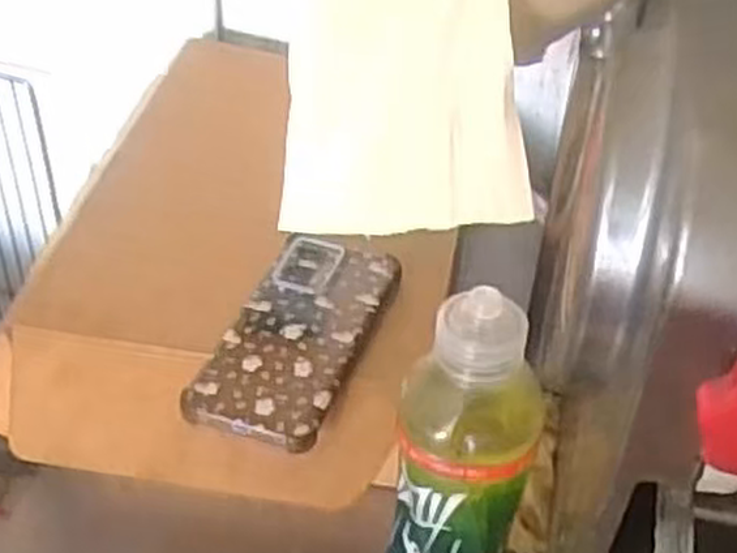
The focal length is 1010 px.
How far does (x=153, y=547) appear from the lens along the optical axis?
0.607 m

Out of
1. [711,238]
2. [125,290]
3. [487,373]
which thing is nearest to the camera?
[711,238]

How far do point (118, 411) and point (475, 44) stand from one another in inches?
11.72

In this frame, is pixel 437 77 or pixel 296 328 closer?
pixel 437 77

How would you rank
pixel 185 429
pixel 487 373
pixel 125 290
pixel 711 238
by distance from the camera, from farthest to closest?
pixel 125 290
pixel 185 429
pixel 487 373
pixel 711 238

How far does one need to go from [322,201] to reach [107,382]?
0.183 meters

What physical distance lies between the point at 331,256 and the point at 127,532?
21.2cm

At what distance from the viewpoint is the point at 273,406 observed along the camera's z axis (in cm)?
56.1

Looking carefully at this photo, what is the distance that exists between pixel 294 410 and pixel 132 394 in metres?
0.099

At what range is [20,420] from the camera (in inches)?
23.21

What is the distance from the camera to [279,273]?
64.4cm

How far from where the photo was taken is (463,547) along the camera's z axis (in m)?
0.499

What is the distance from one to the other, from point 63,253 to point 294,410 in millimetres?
219

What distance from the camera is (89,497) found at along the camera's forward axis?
62.4 centimetres

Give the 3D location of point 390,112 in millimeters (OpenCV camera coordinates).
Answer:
(11, -79, 484)

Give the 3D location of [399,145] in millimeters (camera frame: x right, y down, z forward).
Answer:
(15, -63, 486)

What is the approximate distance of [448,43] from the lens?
18.03 inches

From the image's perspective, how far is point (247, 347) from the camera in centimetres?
59.4

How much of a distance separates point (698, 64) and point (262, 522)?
404mm

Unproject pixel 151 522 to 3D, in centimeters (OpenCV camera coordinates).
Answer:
(-13.2, 15.0, 61.9)

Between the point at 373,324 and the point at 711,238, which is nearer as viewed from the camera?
the point at 711,238

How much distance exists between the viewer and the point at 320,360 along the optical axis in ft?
1.931

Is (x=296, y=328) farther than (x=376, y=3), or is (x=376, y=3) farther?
(x=296, y=328)
